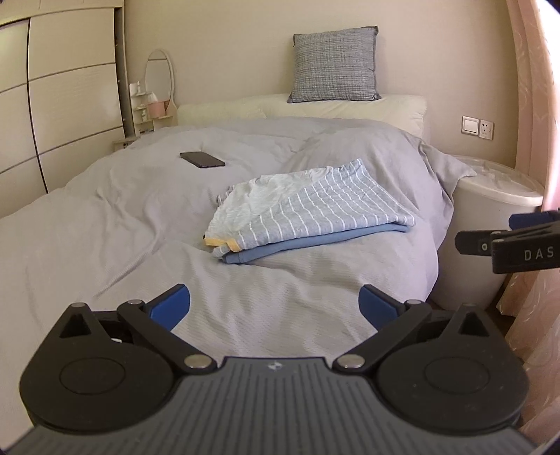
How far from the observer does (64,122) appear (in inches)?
55.81

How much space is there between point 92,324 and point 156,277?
1.023 ft

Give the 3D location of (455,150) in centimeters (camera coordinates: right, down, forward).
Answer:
(83.5, -35.0, 95.9)

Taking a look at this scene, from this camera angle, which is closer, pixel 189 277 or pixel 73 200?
pixel 189 277

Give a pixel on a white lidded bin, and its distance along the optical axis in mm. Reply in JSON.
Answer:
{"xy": [490, 217], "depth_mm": 597}

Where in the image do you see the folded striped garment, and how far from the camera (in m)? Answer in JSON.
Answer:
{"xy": [315, 214], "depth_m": 0.413}

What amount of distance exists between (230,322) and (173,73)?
190.5 centimetres

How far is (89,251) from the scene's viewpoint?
450 mm

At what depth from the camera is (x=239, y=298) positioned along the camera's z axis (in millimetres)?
293

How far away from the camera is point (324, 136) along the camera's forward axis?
758 mm

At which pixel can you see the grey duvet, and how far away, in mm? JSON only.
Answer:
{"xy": [105, 224], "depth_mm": 547}

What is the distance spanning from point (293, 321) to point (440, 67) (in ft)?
4.028

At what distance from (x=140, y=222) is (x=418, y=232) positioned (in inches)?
22.52

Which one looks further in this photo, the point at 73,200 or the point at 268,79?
the point at 268,79

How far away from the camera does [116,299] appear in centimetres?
31.1

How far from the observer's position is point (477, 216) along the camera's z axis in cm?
62.8

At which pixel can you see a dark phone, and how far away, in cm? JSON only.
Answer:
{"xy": [202, 159], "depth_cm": 70.1}

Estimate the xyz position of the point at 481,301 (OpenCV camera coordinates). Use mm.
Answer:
(809, 297, 756)

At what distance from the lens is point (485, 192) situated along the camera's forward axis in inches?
22.83

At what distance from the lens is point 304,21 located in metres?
1.027

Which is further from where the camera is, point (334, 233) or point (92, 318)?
point (334, 233)
